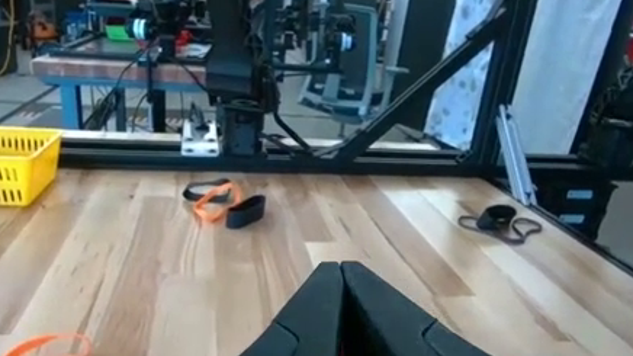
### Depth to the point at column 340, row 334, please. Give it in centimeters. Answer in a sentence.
In this image, the depth of the point at column 340, row 334 is roughly 7.2 cm.

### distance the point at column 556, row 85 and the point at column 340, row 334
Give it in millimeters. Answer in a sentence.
The vector from the point at column 556, row 85 to the point at column 340, row 334 has a length of 2880 mm.

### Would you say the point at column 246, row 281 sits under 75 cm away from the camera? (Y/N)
Y.

